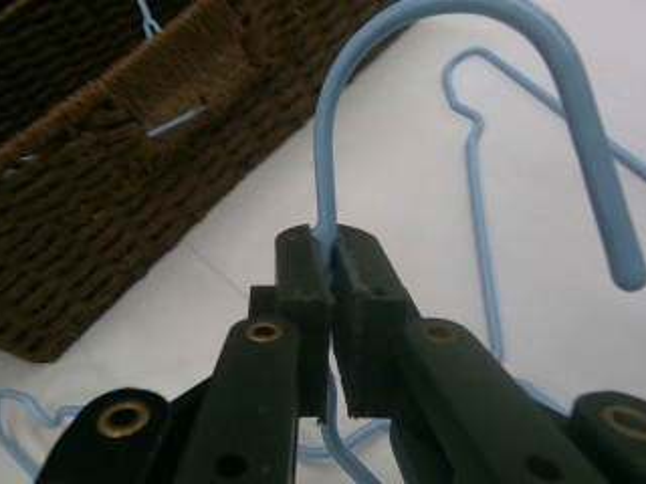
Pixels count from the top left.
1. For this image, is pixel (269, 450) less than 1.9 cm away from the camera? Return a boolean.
False
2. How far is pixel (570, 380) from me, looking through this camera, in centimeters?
17.4
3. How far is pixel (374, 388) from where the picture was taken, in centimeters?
7.8
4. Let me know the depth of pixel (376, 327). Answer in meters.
0.077
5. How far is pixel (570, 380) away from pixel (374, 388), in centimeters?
12.9
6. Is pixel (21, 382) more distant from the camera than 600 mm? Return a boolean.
False
